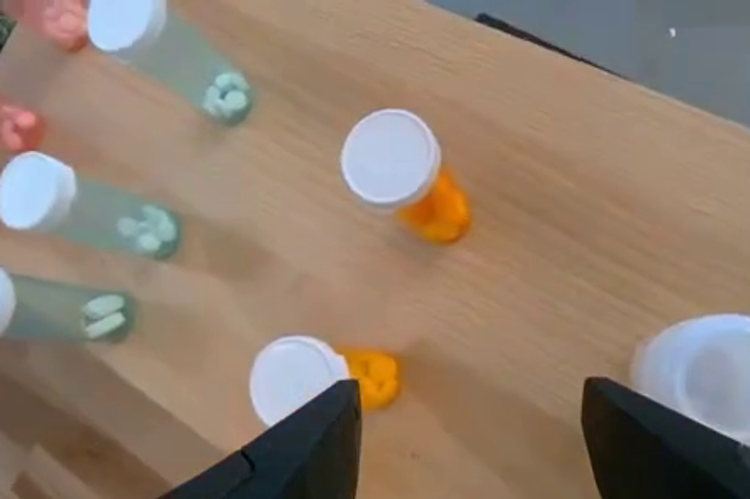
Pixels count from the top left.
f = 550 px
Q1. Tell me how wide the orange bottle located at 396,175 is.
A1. Approximately 2.2 cm.

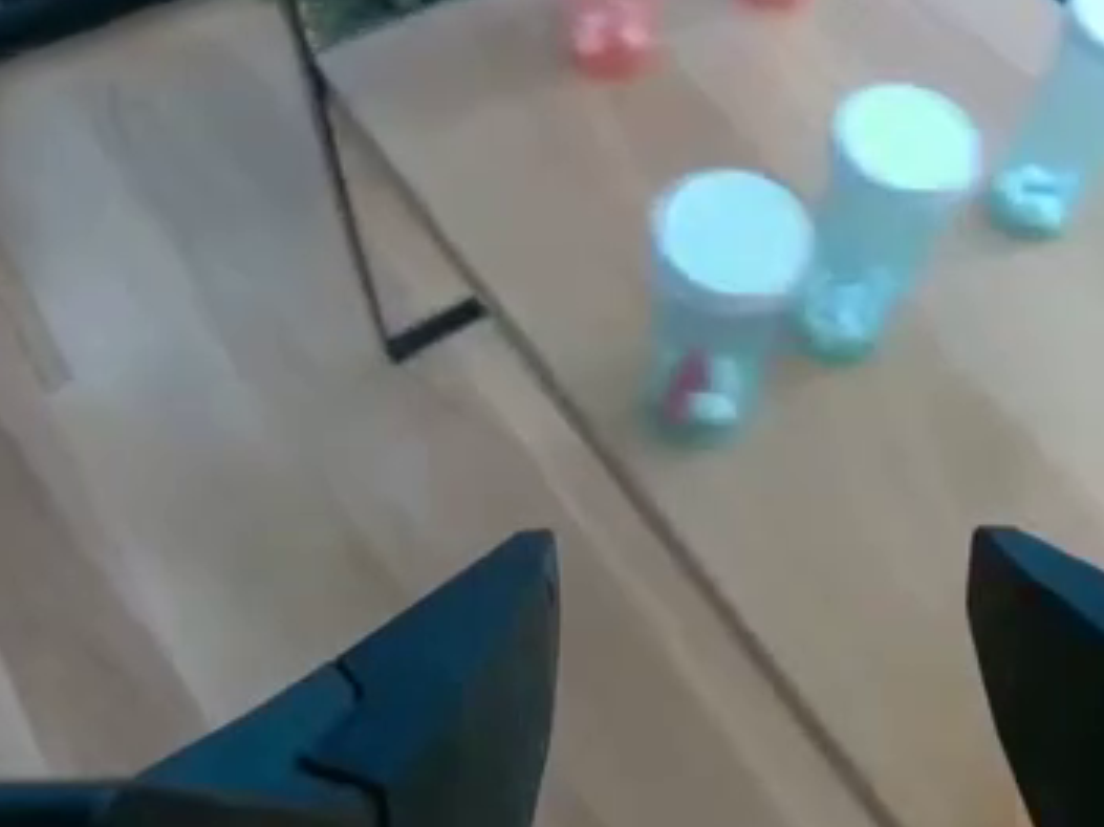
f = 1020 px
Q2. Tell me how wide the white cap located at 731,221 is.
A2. Approximately 2.6 cm.

